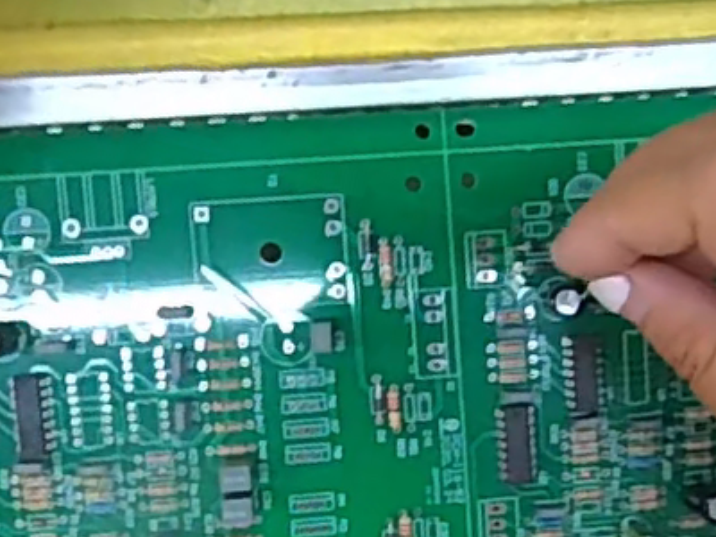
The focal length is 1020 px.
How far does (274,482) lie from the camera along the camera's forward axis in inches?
9.68

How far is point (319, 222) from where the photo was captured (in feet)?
0.80

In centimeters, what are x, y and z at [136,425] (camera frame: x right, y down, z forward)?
(-5.3, 3.8, 24.5)

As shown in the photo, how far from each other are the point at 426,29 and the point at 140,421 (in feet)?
0.37

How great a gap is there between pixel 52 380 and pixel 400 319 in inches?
3.26

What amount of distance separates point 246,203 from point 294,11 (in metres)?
0.04

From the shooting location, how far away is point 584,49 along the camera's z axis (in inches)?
9.39

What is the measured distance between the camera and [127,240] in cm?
24.4

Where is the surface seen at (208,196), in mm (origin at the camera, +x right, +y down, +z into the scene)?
(-35, -17, 244)

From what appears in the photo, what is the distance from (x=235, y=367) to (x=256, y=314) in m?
0.01

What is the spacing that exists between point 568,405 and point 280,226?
0.08 m

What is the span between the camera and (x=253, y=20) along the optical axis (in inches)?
9.06

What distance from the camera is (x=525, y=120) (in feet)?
0.81

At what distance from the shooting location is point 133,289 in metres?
0.24

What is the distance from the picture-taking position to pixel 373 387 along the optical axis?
24.5cm

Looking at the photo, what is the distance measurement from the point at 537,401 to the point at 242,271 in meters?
0.08

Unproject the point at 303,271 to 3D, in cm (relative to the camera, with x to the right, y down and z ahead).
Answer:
(-1.3, 0.1, 24.6)

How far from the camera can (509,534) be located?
0.25 meters
